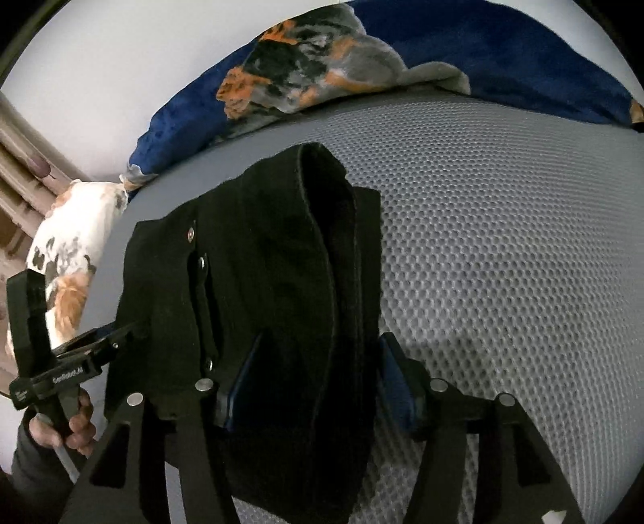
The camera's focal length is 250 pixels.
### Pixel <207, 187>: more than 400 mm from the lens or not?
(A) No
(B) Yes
A

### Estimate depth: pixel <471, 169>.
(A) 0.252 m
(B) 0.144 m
B

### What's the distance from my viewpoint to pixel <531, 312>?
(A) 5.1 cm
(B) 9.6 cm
B

